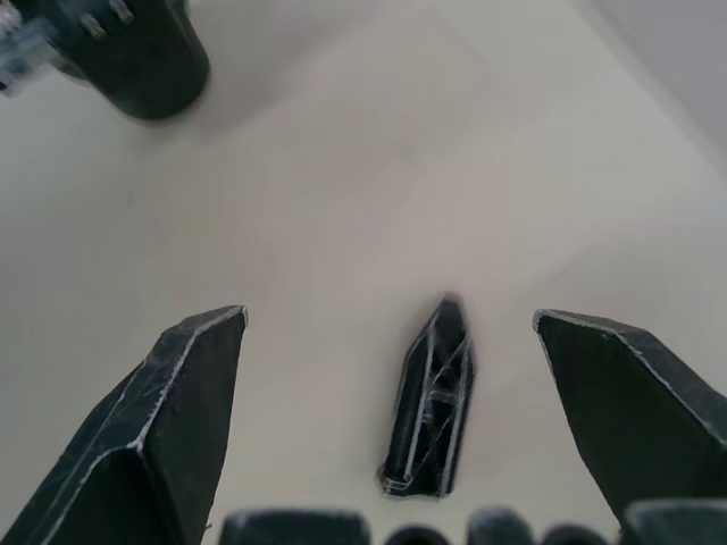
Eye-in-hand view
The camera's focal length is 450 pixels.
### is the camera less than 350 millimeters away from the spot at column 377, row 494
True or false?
true

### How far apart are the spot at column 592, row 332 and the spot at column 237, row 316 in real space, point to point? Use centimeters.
7.3 centimeters

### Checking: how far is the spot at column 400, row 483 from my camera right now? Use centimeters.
15.4 centimeters

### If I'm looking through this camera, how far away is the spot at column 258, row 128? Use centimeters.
18.7 centimeters

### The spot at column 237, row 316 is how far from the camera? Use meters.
0.100 meters

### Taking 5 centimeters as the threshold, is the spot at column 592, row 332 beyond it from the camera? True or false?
true

